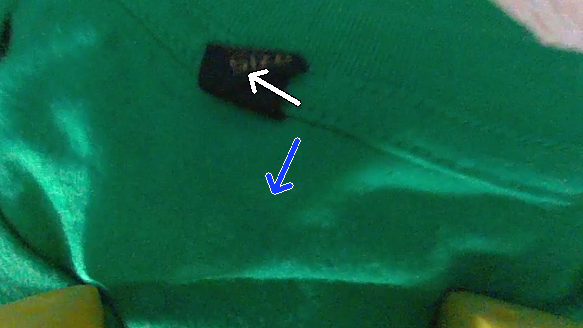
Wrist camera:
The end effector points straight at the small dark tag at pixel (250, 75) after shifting 0 centimetres to the left and 5 centimetres up.
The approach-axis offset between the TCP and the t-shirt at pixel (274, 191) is 1 centimetre.
